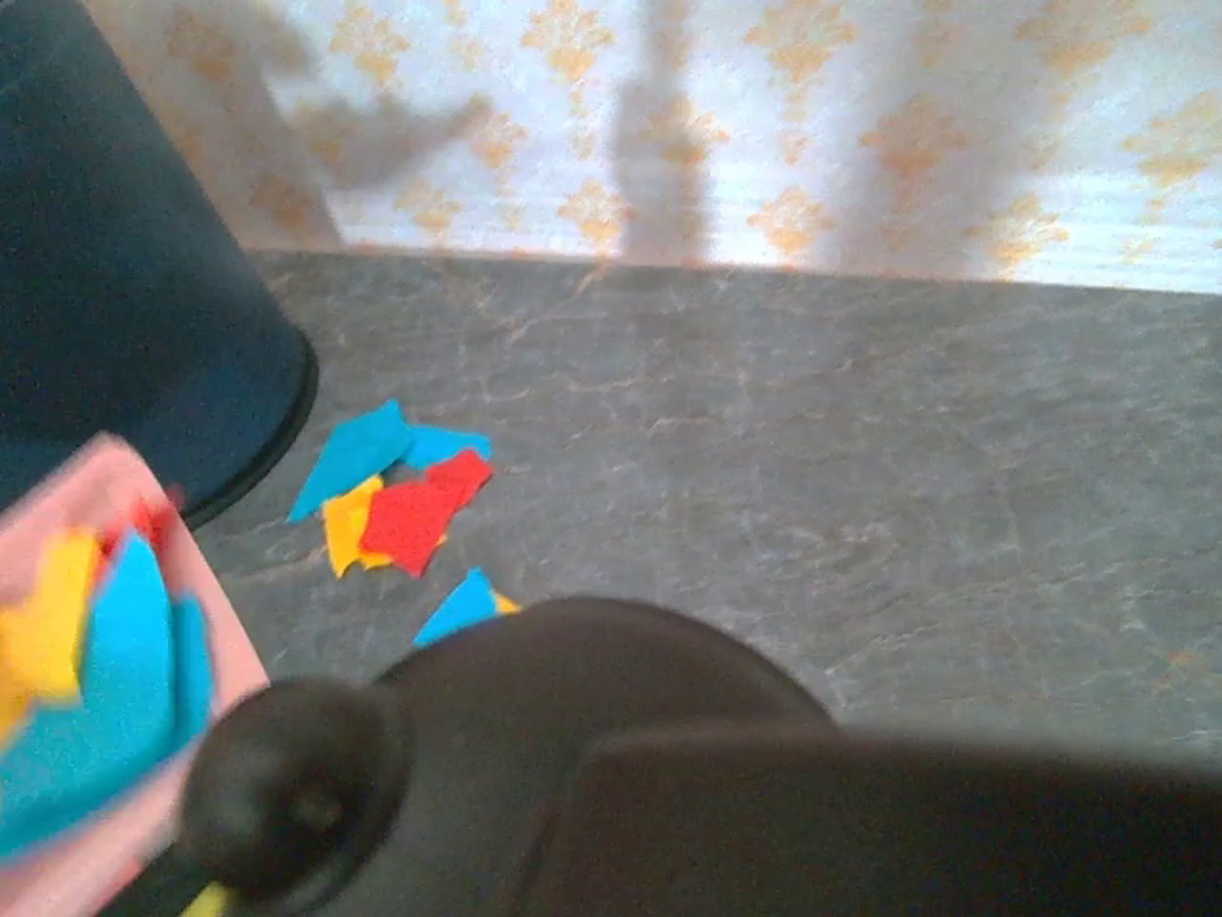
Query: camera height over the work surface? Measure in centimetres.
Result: roughly 35.2 cm
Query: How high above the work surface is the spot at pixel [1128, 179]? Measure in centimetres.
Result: roughly 7.6 cm
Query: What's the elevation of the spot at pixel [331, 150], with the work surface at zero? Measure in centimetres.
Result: roughly 8.3 cm
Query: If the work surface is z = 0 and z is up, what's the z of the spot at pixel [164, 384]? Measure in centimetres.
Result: roughly 9.2 cm
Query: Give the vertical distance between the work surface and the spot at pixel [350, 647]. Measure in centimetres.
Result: roughly 0.0 cm
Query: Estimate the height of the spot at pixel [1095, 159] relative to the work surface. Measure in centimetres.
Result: roughly 8.7 cm
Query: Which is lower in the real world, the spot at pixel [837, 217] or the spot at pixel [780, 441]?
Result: the spot at pixel [780, 441]
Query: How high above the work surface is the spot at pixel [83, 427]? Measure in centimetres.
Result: roughly 9.6 cm
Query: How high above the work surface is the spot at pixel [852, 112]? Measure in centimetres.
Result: roughly 11.4 cm
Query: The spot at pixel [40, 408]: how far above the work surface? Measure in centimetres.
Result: roughly 11.6 cm
